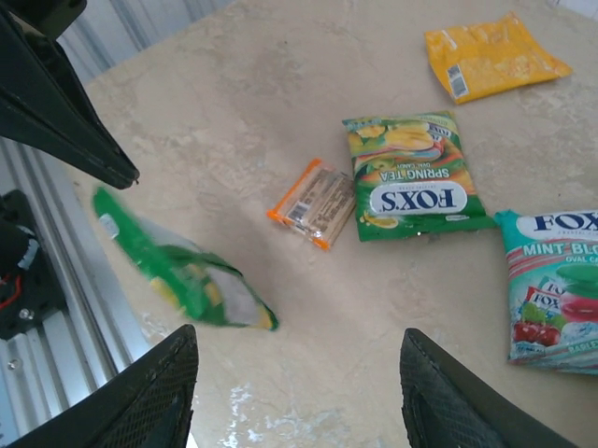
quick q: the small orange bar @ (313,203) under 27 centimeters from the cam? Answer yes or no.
No.
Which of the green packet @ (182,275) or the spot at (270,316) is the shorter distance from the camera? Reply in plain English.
The closer one is the green packet @ (182,275).
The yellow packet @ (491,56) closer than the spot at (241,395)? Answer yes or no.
No.
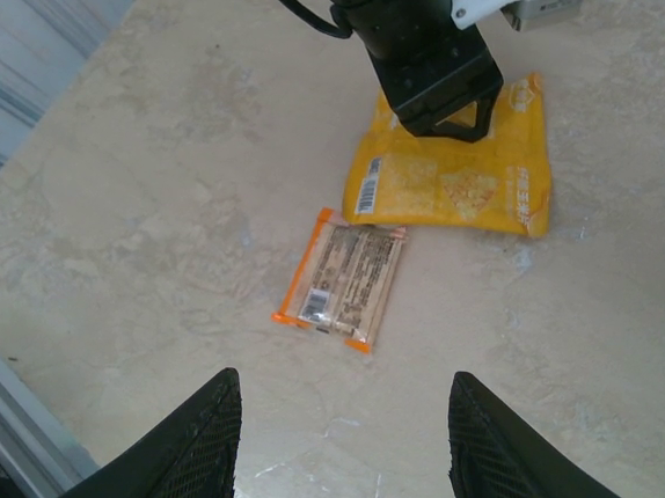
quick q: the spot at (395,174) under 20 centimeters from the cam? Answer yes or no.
No.
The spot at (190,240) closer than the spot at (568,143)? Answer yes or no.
No.
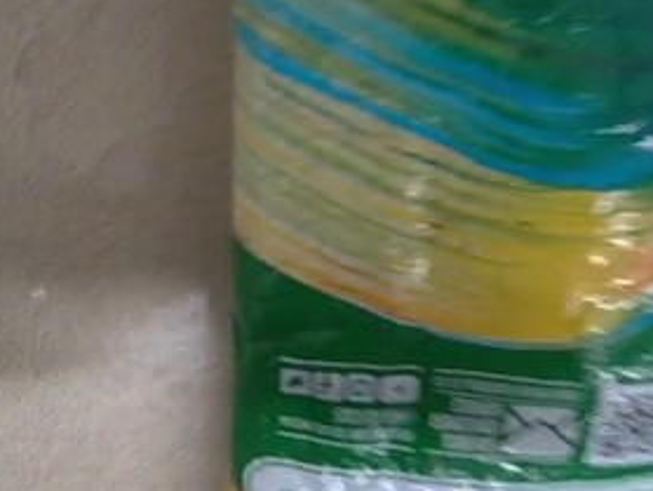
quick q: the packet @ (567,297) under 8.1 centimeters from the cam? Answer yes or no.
No.
